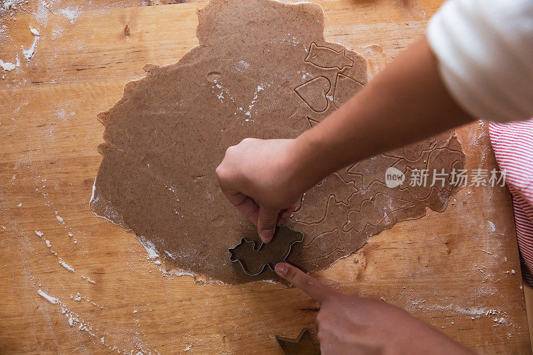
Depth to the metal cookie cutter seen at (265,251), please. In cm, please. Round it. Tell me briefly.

The metal cookie cutter seen at (265,251) appears at a camera distance of 51 cm.

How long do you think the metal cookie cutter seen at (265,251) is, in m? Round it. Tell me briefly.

Judging from the image, the metal cookie cutter seen at (265,251) is about 0.08 m long.

